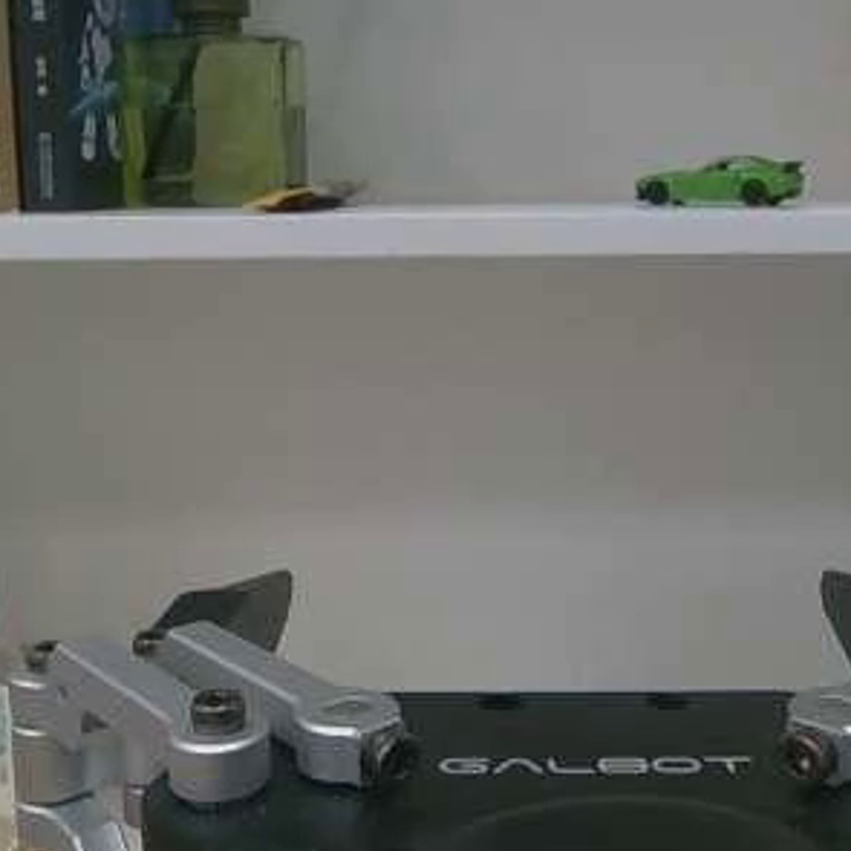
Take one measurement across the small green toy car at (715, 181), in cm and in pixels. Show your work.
Actual span: about 8.3 cm
Endpoints: (636, 181), (806, 181)
Span in the image = 806 - 636 = 170 px
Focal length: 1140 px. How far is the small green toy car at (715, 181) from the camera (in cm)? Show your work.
Distance = focal length * actual span / span in the image = 1140 * 8.3 / 170 = 55.7 cm
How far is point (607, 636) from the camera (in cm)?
76.0
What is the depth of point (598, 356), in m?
0.73
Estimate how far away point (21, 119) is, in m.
0.53
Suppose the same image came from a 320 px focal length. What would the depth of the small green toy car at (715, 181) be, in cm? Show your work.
Distance = focal length * actual span / span in the image = 320 * 8.3 / 170 = 15.6 cm
